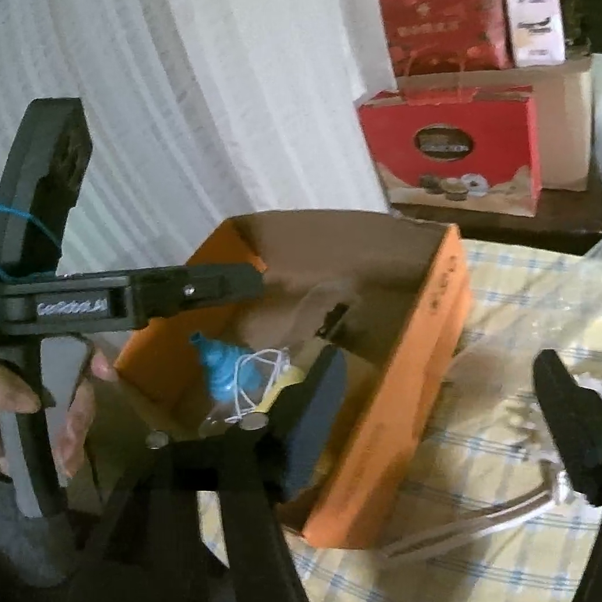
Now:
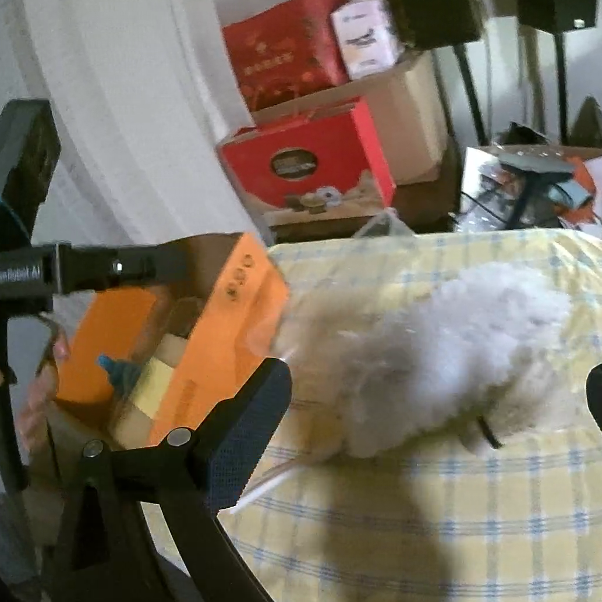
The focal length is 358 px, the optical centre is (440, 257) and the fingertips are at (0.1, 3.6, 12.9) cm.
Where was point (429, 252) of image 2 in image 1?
out of view
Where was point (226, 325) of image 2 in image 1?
[424, 344]
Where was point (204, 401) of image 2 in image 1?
[385, 447]
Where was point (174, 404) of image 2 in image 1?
[356, 458]
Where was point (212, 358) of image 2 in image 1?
[405, 387]
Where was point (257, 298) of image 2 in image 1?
[451, 309]
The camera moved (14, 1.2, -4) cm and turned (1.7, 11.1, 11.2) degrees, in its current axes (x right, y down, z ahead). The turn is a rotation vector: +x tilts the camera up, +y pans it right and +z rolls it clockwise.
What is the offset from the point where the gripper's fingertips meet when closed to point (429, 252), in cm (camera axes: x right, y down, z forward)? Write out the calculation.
Same point in image 1: out of view, so can't triangulate
Estimated depth ≈ 37.8 cm
Right of the camera = (x − centre x) × depth / focal length = (429 − 440) × 37.8 / 358 = -1.2 cm
Down from the camera = (y − centre y) × depth / focal length = (252 − 257) × 37.8 / 358 = -0.5 cm
Offset = (right, down, depth) − fingertips = (-1.2, -0.5, 37.8) − (0.1, 3.6, 12.9) = (-1.3, -4.1, 24.9) cm
Between the fingers? no
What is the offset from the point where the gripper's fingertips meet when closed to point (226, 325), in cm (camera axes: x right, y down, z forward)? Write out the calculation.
Same point in image 1: (424, 344)
Lens distortion: too large to triangulate
Estimated depth ≈ 26.1 cm
Right of the camera ≈ -18.1 cm
Down from the camera ≈ 5.8 cm
Offset = (right, down, depth) − fingertips = (-18.1, 5.8, 26.1) − (0.1, 3.6, 12.9) = (-18.2, 2.2, 13.2) cm
Between the fingers? no
